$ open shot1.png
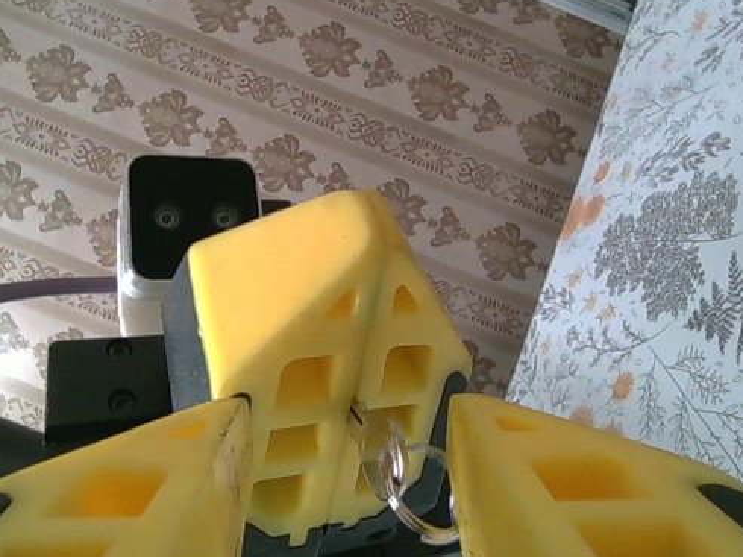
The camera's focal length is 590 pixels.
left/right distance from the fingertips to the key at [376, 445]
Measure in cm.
0.5 cm to the right
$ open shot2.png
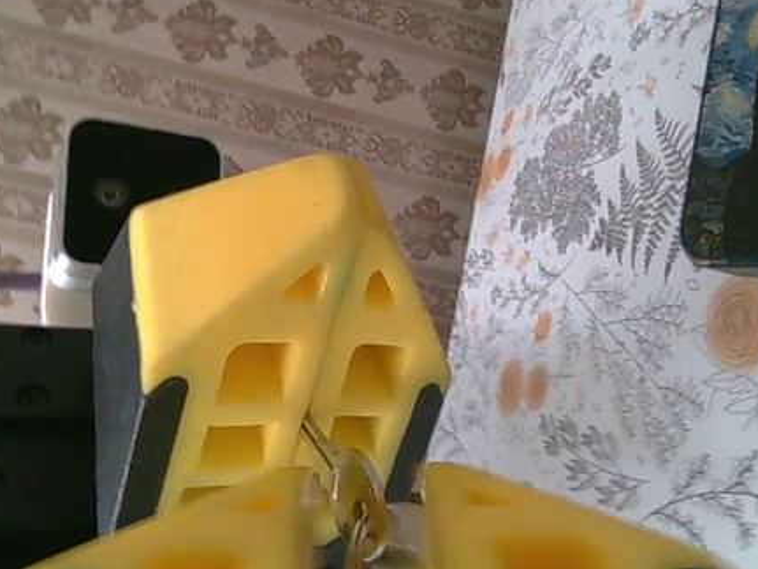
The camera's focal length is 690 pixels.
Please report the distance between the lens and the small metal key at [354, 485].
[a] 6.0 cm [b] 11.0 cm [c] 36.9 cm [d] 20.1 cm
b
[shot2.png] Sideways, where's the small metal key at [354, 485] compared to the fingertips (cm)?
0.2 cm to the left
